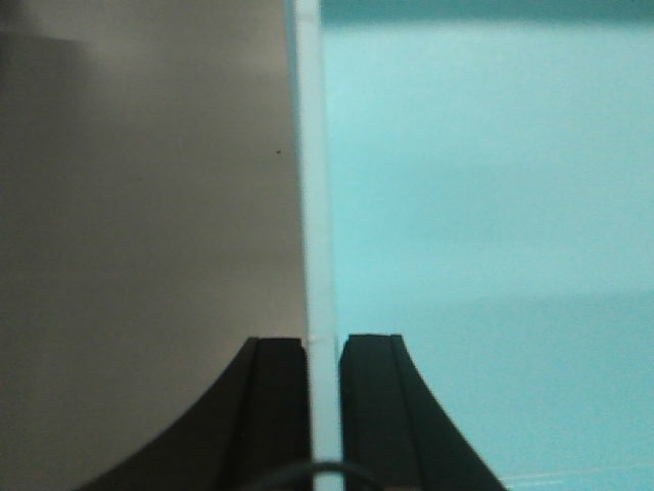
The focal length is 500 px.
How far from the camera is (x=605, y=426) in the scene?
0.663 ft

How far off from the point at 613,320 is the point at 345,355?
0.510 ft

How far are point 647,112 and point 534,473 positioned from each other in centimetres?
14.8

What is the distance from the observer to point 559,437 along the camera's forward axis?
7.89 inches

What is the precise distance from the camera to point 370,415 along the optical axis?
0.082m

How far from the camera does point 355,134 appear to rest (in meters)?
0.210

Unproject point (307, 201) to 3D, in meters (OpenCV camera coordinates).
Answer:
(-0.002, -0.005, 0.112)

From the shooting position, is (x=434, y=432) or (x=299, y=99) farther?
(x=299, y=99)

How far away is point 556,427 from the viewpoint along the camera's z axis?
200mm

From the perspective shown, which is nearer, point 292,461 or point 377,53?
point 292,461

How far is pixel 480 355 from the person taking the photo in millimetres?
200

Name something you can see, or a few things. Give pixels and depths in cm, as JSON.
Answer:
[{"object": "cyan bins", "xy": [480, 205], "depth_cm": 20.1}]

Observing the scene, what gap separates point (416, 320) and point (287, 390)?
0.406ft

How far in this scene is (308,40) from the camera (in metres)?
0.116

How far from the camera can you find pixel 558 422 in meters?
0.200

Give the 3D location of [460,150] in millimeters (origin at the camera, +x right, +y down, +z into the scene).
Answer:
(58, -29, 203)

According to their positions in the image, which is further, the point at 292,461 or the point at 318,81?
the point at 318,81
